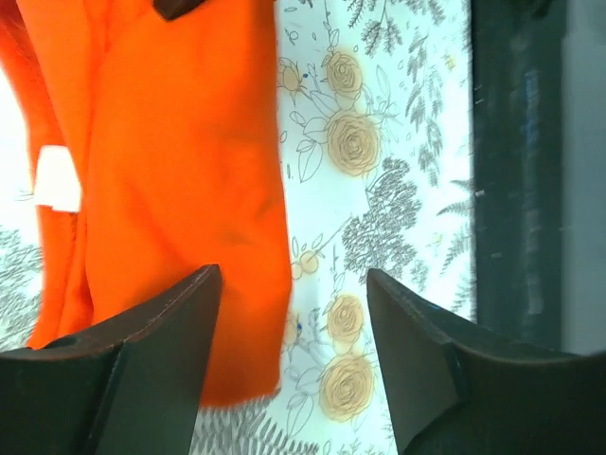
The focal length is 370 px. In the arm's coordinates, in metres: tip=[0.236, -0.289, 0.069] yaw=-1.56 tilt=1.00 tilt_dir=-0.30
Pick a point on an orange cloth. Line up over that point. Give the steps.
Orange cloth: pixel (161, 106)
Spot straight below the gripper: (281, 274)
Offset right in the picture ~ -0.050 m
Offset up in the picture ~ 0.064 m
Picture right, in the arm's axes = (cos(yaw), sin(yaw)) = (cos(-1.56), sin(-1.56)) = (0.011, -1.000)
Picture up, in the arm's axes = (-sin(yaw), cos(yaw)) = (1.000, 0.011)
Move = offset right * picture right + offset up * picture up = -0.050 * (0.011, -1.000) + 0.064 * (1.000, 0.011) = (0.063, 0.051) m
Goal = tip + move = (0.236, -0.289) + (0.063, 0.051) = (0.299, -0.238) m
Length of the move = sqrt(0.063**2 + 0.051**2) = 0.081 m
Lined up before moving (within 0.02 m)? 0.081 >= 0.02, so no
